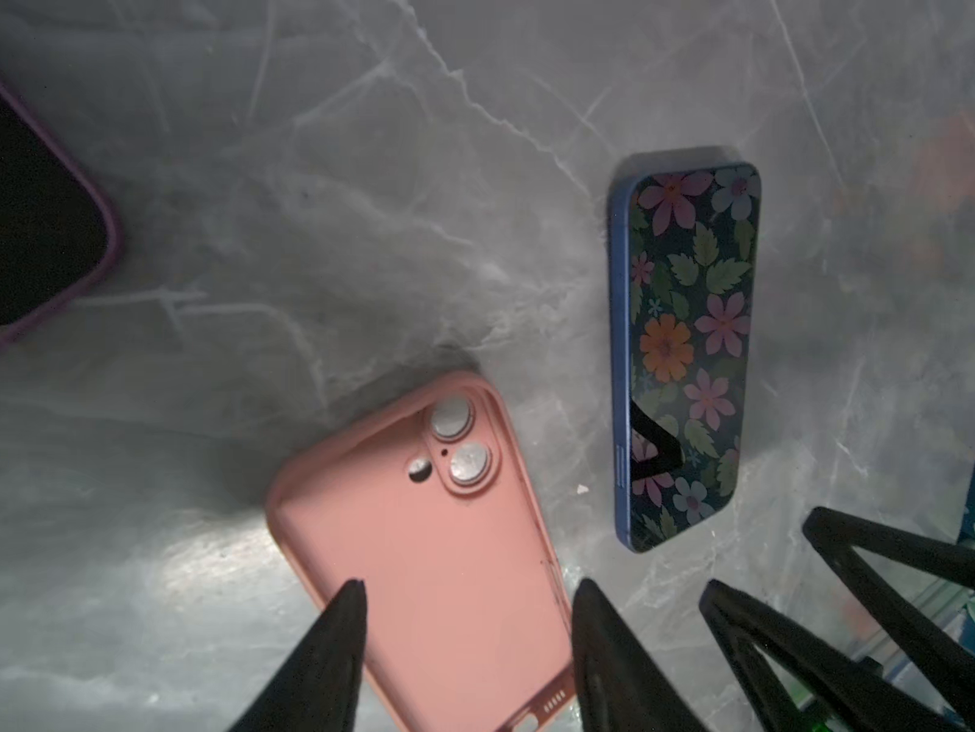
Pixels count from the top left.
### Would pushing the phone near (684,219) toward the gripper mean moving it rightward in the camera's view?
No.

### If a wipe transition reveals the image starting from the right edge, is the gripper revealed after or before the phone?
After.

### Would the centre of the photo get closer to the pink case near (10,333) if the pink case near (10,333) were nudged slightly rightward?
Yes.

